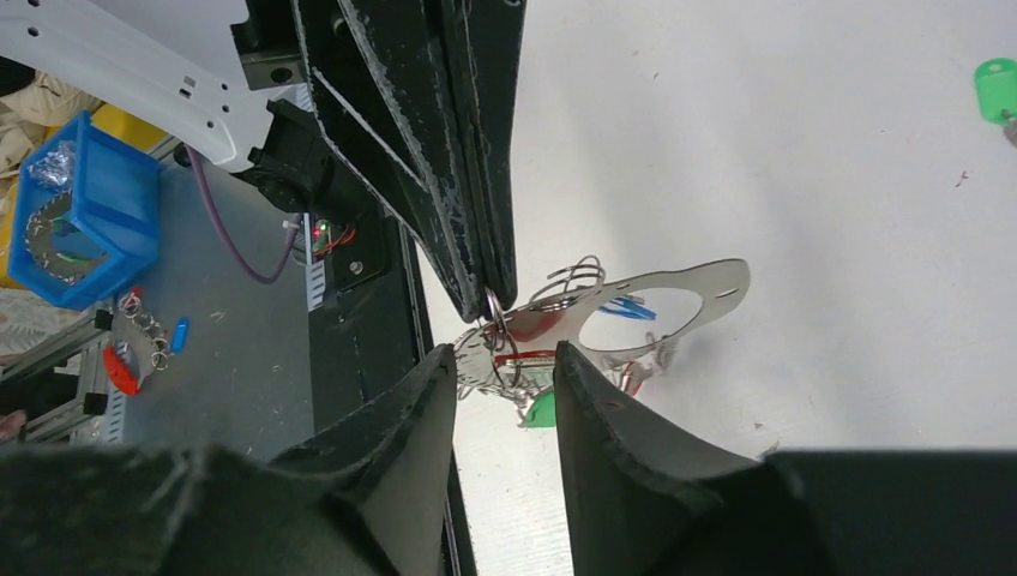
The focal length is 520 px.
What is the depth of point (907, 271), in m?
0.330
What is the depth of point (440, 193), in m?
0.125
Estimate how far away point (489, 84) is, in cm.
12.1
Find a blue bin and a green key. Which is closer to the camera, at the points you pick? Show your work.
Blue bin: pixel (114, 195), depth ≈ 72.1 cm
Green key: pixel (993, 89), depth ≈ 33.4 cm
Comparison: 33.4 < 72.1
Answer: green key
